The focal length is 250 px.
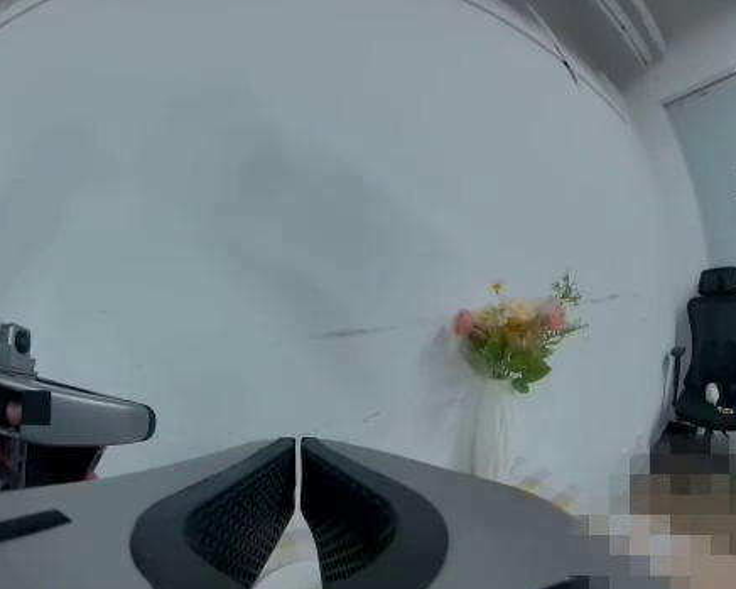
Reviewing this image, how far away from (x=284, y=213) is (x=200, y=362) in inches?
9.27

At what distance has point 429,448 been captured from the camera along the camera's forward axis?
0.401 meters

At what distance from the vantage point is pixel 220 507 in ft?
0.166

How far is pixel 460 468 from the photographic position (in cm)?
42.3

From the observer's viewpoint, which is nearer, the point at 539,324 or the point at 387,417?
the point at 539,324

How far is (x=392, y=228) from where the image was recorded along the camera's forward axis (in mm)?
398

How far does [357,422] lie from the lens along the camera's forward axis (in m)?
0.355

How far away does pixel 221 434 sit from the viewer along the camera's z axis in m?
0.279

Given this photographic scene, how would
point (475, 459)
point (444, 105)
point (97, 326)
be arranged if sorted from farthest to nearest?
point (444, 105) → point (475, 459) → point (97, 326)

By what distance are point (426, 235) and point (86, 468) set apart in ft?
1.594

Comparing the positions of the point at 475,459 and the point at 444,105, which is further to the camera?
the point at 444,105

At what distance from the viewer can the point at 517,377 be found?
0.372 m

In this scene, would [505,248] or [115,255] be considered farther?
[505,248]

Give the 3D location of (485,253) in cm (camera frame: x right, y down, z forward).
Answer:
(21.6, -7.4, 47.0)

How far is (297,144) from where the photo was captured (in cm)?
35.3

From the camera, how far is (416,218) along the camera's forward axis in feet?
1.368

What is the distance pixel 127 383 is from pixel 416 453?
0.458m

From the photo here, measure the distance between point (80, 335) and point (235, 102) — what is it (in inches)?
16.99

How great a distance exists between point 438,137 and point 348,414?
510 millimetres

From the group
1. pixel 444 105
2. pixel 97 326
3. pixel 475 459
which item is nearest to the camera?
pixel 97 326

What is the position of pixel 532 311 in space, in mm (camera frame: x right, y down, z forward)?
(224, 20, 333)

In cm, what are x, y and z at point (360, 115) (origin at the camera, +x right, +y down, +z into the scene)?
(0.0, -30.7, 40.0)

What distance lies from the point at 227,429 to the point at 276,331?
15.5 cm
